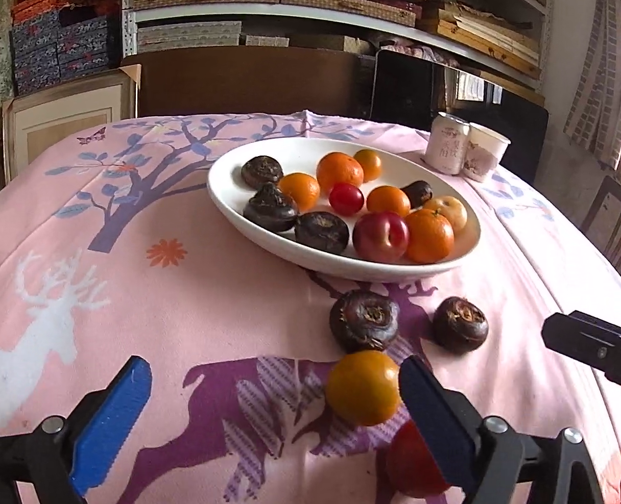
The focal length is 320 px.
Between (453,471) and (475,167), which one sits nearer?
(453,471)

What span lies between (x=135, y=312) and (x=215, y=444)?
98 mm

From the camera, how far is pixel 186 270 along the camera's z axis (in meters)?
0.208

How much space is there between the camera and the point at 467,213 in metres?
0.283

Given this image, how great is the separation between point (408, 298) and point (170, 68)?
1143 millimetres

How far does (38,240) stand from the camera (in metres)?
0.204

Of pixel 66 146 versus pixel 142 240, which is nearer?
pixel 142 240

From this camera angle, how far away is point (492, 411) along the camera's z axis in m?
0.150

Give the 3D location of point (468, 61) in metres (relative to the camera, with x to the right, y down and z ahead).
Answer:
(0.757, -0.885, 1.129)

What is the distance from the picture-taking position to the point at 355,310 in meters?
0.175

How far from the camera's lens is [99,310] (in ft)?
0.545

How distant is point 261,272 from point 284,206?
0.051 m

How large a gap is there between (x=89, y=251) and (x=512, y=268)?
15.37 inches

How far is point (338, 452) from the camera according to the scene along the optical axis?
12.7 centimetres

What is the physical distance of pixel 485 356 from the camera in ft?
0.603

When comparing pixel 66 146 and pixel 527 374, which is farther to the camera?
pixel 66 146

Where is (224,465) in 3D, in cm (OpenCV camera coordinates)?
(-3.6, 9.6, 11.3)
